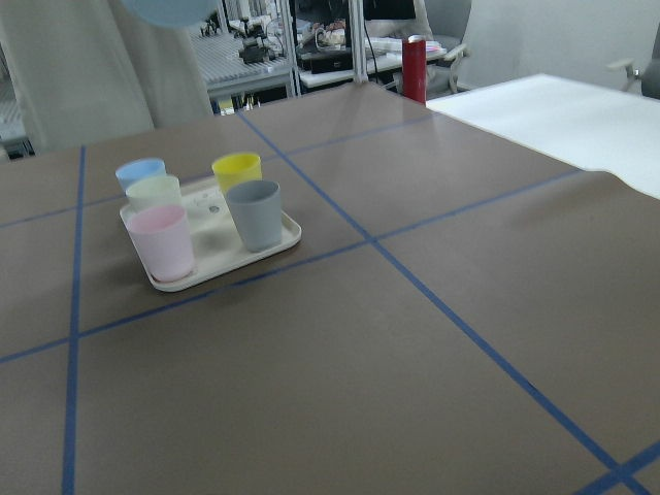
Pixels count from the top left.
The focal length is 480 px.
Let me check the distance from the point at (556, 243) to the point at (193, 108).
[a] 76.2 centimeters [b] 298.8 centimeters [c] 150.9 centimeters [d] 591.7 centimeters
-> [c] 150.9 centimeters
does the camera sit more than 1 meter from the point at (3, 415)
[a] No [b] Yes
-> [a] No
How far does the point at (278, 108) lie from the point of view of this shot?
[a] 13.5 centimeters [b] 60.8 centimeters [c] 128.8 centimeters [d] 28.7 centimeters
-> [c] 128.8 centimeters
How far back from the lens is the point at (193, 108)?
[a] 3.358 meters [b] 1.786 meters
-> [b] 1.786 meters
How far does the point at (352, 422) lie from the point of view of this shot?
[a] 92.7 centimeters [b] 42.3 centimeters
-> [b] 42.3 centimeters
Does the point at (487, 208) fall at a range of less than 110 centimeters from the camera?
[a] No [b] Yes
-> [b] Yes
